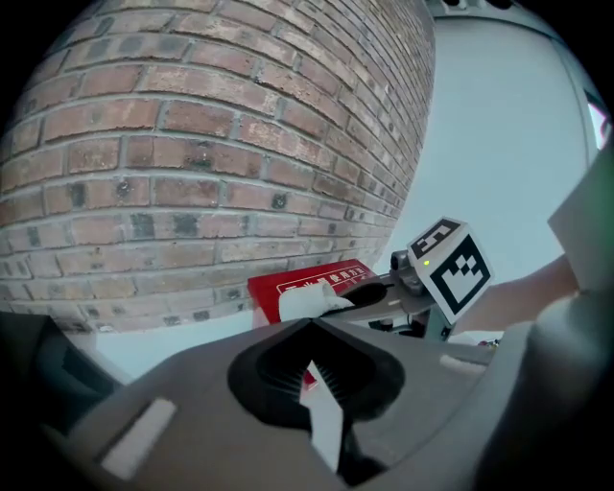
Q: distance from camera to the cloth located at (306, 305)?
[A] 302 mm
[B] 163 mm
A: B
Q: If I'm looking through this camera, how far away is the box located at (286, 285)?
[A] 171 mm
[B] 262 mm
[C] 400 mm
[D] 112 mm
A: B
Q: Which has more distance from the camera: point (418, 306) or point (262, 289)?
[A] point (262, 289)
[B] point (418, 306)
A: A
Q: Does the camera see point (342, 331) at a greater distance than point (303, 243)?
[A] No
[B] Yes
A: A
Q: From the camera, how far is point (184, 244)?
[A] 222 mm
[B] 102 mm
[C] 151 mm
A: A
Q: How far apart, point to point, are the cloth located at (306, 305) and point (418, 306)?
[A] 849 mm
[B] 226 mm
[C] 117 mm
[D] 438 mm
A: C
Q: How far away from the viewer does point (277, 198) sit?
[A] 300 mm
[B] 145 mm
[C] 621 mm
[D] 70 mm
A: A
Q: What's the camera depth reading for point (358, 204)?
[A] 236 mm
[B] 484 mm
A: B
